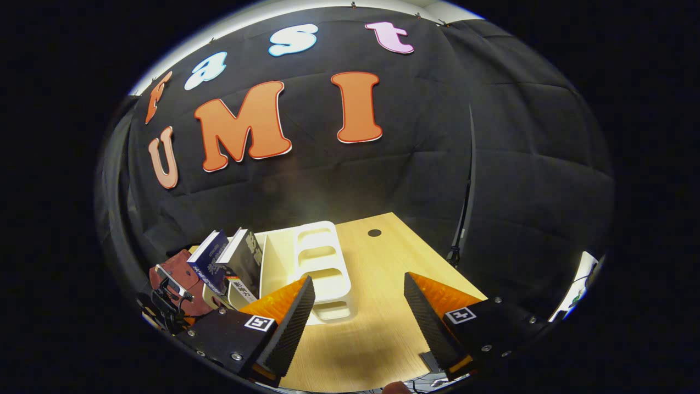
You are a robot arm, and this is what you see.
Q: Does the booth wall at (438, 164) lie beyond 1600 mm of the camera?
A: no
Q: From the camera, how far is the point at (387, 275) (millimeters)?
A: 449 mm
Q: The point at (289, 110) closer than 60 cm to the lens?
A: yes
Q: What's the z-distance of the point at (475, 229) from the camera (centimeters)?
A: 73.1 cm
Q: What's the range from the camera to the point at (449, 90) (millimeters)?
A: 522 mm
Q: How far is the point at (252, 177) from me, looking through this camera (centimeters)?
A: 55.4 cm
